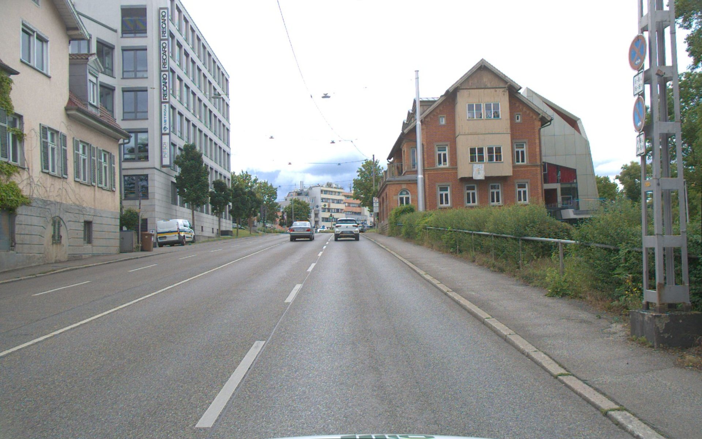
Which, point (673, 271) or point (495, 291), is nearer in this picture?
point (673, 271)

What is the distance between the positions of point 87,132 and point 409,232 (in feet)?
60.5

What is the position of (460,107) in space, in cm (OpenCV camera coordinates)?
(875, -871, 4978)

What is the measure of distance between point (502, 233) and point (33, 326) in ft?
35.5

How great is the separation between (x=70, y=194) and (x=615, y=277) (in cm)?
2295

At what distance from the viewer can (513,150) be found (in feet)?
167

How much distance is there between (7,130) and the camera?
20.7m

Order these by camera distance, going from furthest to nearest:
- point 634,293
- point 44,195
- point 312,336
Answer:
point 44,195
point 634,293
point 312,336

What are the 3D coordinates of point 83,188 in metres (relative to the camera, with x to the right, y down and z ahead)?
(-12.27, -1.17, 26.55)

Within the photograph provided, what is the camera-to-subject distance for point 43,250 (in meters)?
22.8

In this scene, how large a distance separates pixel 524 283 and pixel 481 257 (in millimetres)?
4940

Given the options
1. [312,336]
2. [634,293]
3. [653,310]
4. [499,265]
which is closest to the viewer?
[653,310]

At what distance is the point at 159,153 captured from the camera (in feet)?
170

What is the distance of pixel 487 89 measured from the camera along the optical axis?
163 ft

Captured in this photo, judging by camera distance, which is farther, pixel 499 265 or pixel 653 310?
pixel 499 265

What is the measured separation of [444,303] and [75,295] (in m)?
8.12

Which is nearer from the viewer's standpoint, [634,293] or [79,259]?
[634,293]

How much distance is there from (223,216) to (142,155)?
92.9 ft

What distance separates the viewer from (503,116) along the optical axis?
4976 cm

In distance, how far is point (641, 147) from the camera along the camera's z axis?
6617 cm

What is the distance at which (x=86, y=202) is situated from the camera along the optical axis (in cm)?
2663

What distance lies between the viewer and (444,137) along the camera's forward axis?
5091 cm

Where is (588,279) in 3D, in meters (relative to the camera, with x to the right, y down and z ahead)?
(3.95, 1.03, 10.07)
